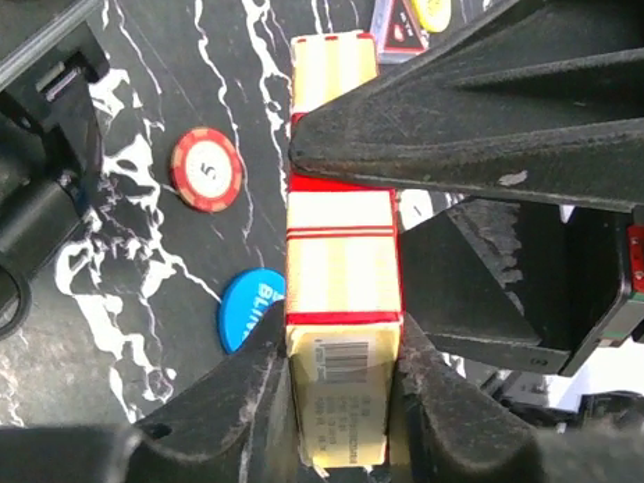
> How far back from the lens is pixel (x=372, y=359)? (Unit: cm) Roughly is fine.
Estimated at 11 cm.
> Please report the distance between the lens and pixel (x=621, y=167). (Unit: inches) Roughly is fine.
About 4 in.
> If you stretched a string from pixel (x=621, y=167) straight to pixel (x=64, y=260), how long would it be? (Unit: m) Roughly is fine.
Straight line: 0.21 m.
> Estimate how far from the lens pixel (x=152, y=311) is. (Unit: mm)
It's about 270 mm away.
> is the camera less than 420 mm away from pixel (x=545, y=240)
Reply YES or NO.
YES
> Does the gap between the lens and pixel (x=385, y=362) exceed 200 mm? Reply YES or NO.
NO
